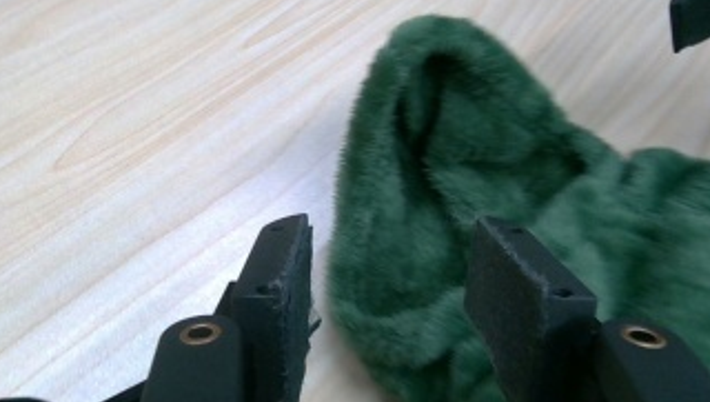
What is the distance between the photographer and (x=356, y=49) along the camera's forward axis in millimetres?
244

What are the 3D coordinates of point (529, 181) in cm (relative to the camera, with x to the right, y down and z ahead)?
(6.4, -0.7, 18.0)

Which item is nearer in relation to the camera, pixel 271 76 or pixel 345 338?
pixel 345 338

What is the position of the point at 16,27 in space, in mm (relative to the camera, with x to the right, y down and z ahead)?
(-154, -79, 219)

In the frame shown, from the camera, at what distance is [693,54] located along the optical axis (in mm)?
283

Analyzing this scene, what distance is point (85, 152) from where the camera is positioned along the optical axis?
0.19 meters

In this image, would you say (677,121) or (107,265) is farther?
(677,121)

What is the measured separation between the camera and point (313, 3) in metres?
0.26

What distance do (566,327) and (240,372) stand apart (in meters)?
0.05

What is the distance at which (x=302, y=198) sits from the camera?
0.642ft

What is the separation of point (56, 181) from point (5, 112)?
0.138ft

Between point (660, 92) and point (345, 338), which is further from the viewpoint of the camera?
point (660, 92)

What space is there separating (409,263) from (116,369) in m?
0.10

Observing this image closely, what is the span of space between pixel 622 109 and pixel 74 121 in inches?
10.21

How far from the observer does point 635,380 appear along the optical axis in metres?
0.06

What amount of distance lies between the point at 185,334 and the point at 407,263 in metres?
0.11

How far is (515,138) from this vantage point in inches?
6.85

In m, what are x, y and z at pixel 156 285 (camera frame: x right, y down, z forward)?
(-0.071, 0.030, 0.169)

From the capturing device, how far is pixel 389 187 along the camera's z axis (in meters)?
0.17

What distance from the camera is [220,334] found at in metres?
0.07

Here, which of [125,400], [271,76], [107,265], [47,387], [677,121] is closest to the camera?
[125,400]

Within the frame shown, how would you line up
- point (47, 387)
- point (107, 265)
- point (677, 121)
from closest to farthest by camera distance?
point (47, 387)
point (107, 265)
point (677, 121)

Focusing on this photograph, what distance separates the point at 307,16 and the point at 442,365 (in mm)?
185
